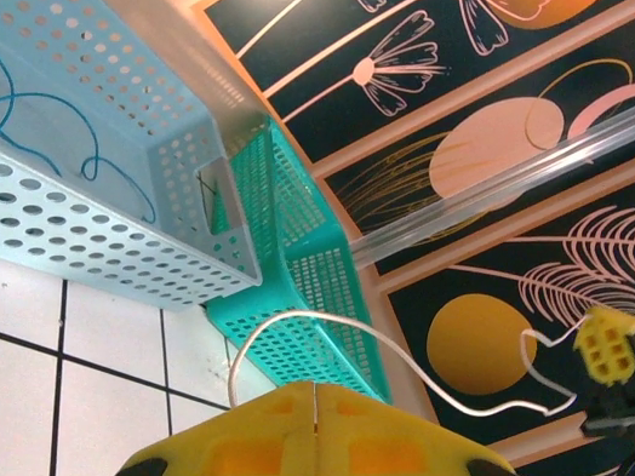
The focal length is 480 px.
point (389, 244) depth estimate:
97.3 cm
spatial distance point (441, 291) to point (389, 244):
14.0 cm
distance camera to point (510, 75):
74.2 cm
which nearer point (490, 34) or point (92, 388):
point (92, 388)
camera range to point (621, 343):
39.7 cm
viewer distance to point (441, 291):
90.9 cm
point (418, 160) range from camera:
84.4 cm
